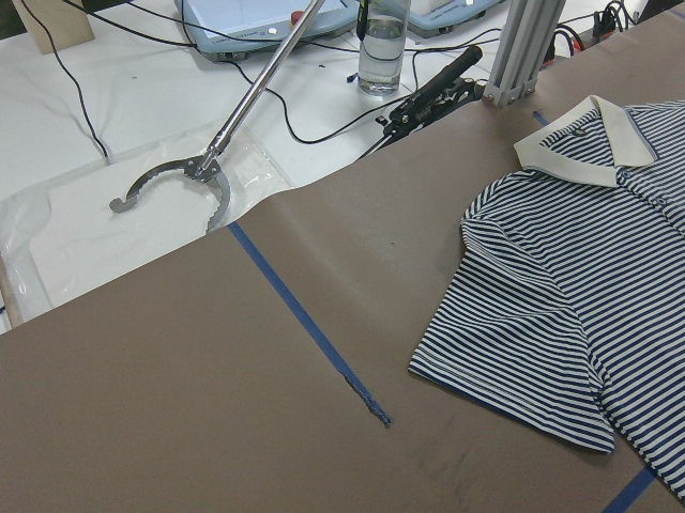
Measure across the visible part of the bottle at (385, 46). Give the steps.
Actual span ≈ 6.8 cm
Opposite edges: (360, 44), (404, 49)
Span in the image = √((404 − 360)² + (49 − 44)²) = 44 px
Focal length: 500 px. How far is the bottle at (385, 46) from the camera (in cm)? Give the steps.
Depth = focal length × actual span ÷ span in the image = 500 × 6.8 ÷ 44 = 77.3 cm
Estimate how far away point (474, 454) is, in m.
0.385
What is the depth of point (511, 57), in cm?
58.2
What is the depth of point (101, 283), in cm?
59.1
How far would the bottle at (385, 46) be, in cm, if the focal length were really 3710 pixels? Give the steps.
Depth = focal length × actual span ÷ span in the image = 3710 × 6.8 ÷ 44 = 573.4 cm
